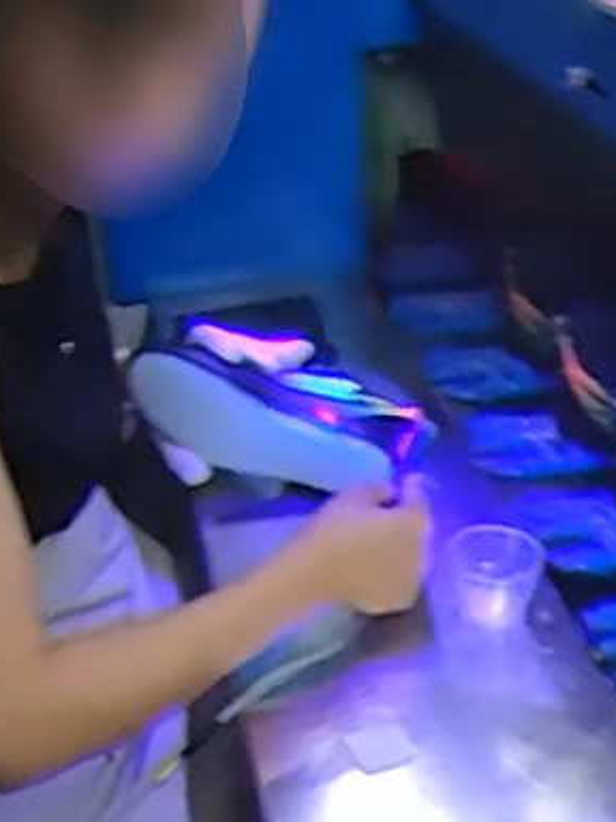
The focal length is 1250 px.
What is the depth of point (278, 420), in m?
0.915
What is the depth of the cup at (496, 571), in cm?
86.0
